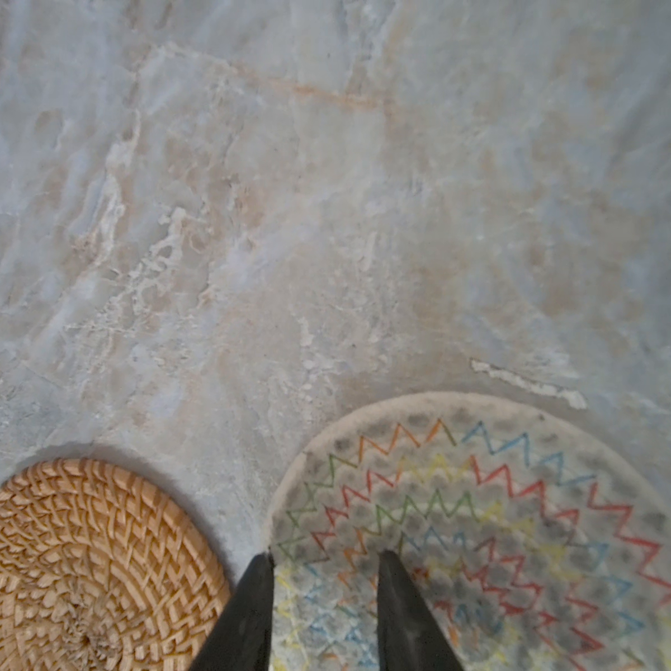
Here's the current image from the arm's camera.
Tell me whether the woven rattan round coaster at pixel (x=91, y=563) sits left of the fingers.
Yep
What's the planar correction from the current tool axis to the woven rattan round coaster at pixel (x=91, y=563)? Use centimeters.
To center the woven rattan round coaster at pixel (x=91, y=563) on the tool axis, the gripper moves 7.4 centimeters to the left and 2.1 centimeters down.
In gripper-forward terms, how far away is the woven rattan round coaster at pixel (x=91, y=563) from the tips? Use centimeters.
The woven rattan round coaster at pixel (x=91, y=563) is 1.7 centimeters ahead.
